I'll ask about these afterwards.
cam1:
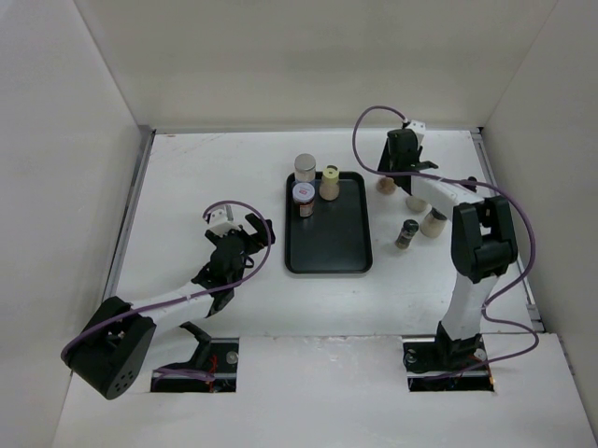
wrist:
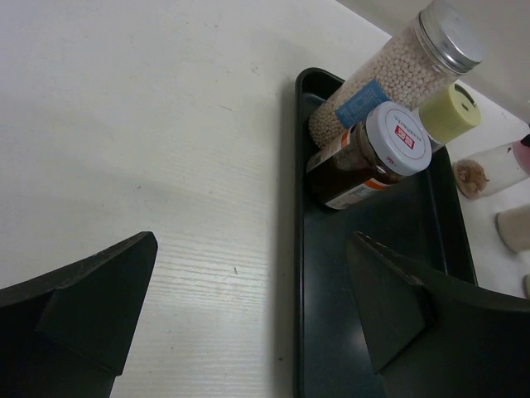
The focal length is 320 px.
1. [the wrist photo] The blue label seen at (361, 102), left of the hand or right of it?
right
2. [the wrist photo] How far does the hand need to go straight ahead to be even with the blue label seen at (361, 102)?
6.4 inches
